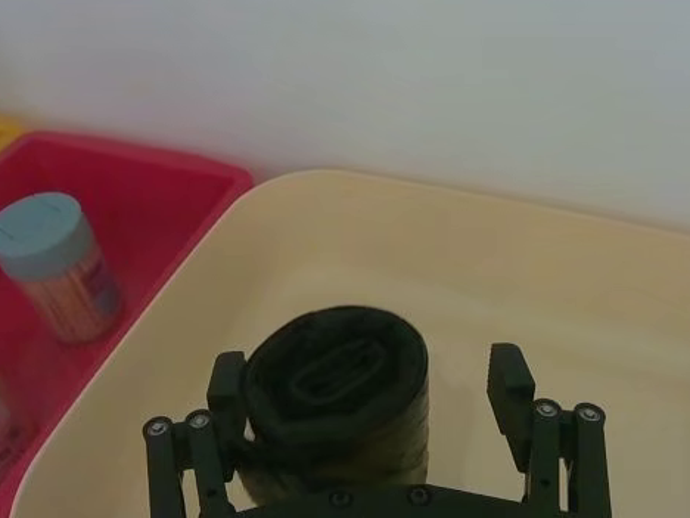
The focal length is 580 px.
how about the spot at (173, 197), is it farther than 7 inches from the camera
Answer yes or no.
yes
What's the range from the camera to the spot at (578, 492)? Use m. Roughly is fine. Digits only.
0.13
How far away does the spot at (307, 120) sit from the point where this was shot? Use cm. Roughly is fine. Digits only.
33
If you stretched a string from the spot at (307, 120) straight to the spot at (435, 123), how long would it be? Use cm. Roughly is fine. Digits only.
8
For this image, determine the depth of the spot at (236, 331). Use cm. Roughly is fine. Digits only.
34
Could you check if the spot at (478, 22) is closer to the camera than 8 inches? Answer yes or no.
no
